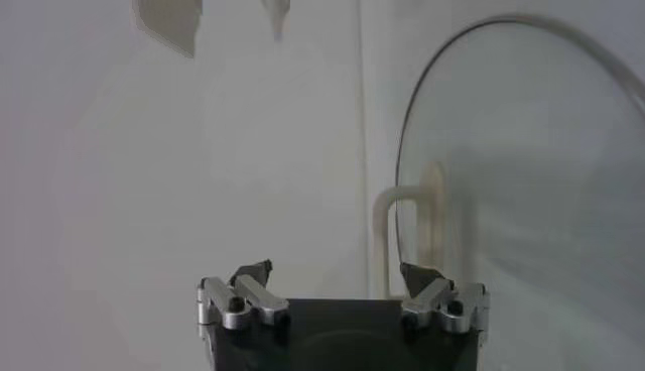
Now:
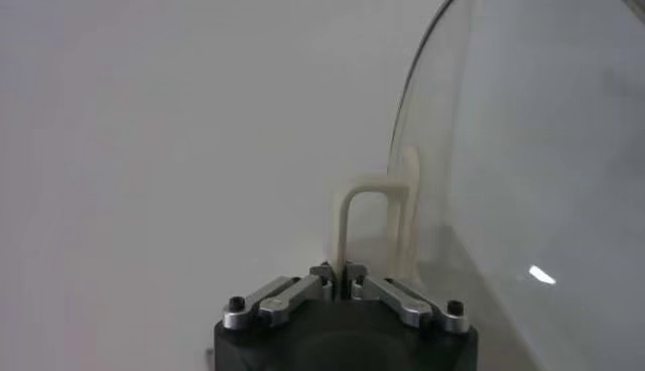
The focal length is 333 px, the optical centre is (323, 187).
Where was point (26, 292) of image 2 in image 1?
out of view
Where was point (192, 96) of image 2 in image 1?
[98, 218]
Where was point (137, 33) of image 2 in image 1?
[41, 162]
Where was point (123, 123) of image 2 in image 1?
[17, 250]
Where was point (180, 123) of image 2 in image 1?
[84, 246]
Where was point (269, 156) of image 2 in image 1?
[180, 274]
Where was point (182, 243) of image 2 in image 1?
out of view
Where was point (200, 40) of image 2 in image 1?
[107, 167]
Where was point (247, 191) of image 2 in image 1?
[156, 312]
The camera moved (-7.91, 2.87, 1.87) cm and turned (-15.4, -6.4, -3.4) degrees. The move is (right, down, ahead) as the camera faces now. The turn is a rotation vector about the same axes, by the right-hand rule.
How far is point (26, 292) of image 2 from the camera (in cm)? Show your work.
Match in image 1: out of view, so can't triangulate
Depth by eye ≈ 60.0 cm
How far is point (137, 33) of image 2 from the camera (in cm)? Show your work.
Match in image 1: (41, 162)
Lens distortion: small
Without the rotation = (41, 162) rotated by (15.4, 6.4, 3.4) degrees = (89, 58)
Shift in x = 89 - 137 = -48 px
Pixels from centre = 89 - 323 = -234 px
Depth = (focal length · move right - pixels from centre · move ahead) / shift = (333 · (-7.91) - (-234) · 1.87) / (-48) = (-2634.03 - (-437.58)) / (-48) = -2196.45 / (-48) = 45.8 cm
